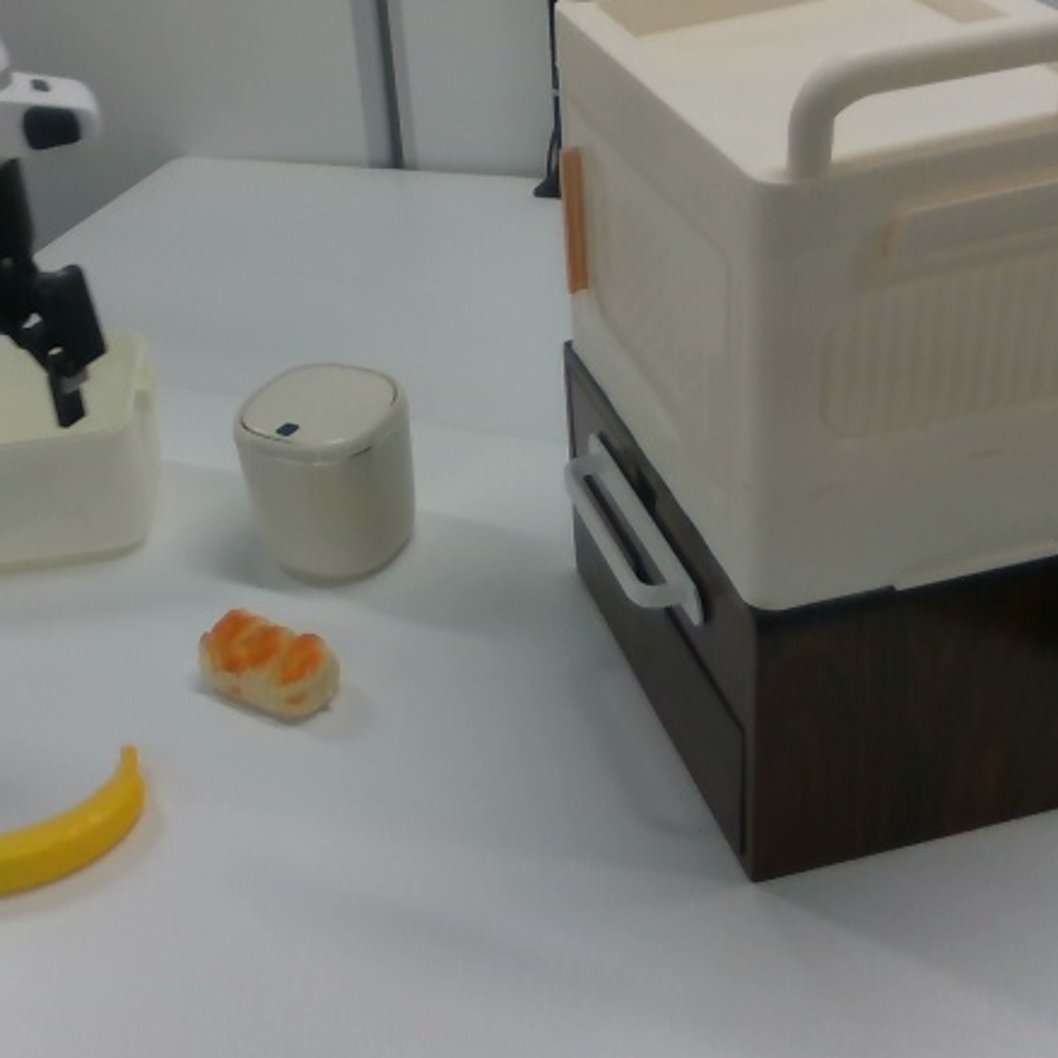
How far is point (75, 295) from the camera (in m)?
0.875
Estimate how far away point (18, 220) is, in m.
0.868
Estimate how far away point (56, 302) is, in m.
0.863
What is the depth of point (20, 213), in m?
0.870
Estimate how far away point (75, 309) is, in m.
0.876
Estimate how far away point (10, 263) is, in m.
0.870
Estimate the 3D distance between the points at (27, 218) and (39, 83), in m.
0.079
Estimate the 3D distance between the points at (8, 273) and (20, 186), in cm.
5.2
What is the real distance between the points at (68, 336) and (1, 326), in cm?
4.8
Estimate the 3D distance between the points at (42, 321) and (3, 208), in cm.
8.2
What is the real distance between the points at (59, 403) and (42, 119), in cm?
17.5
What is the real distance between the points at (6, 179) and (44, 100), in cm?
5.3
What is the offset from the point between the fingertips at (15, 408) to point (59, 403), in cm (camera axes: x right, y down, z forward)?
3.6, -0.1, -4.0
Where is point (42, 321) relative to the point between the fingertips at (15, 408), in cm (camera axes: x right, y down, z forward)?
2.5, -5.2, -3.9
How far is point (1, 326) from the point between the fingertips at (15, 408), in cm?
7.5
